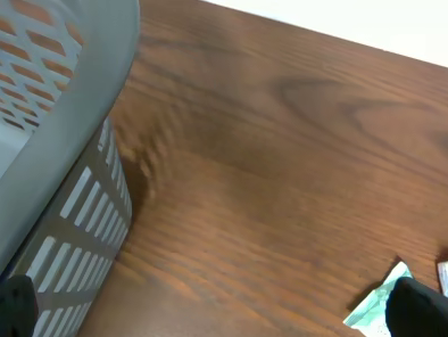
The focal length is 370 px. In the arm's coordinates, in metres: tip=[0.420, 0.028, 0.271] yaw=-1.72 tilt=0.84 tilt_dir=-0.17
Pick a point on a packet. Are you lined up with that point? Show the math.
Packet: pixel (367, 318)
Going straight down, the gripper lands at: (198, 311)
Offset right in the image: about 0.163 m
Offset up in the image: about -0.005 m
Image right, in the arm's axes = (cos(yaw), sin(yaw)) = (cos(-1.72), sin(-1.72)) = (-0.149, -0.989)
Image up, in the arm's axes = (-sin(yaw), cos(yaw)) = (0.989, -0.149)
Move = offset right * image right + offset up * image up = 0.163 * (-0.149, -0.989) + (-0.005) * (0.989, -0.149) = (-0.029, -0.160) m
New position = tip + move = (0.420, 0.028) + (-0.029, -0.160) = (0.391, -0.132) m
Distance to move = sqrt((-0.029)^2 + (-0.160)^2) = 0.163 m
Lined up (within 0.02 m)? 0.163 >= 0.02, so no
